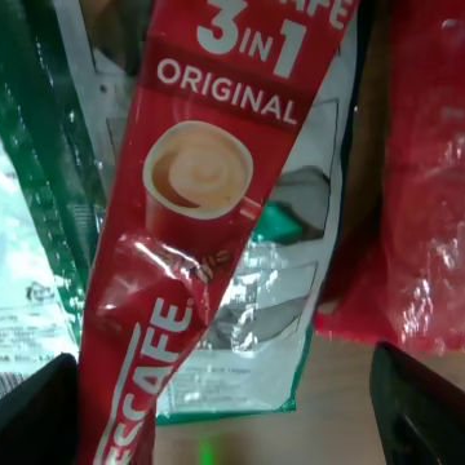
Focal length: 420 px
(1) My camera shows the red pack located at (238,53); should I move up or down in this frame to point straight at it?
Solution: up
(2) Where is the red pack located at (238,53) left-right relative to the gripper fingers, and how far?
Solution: right: 4 mm
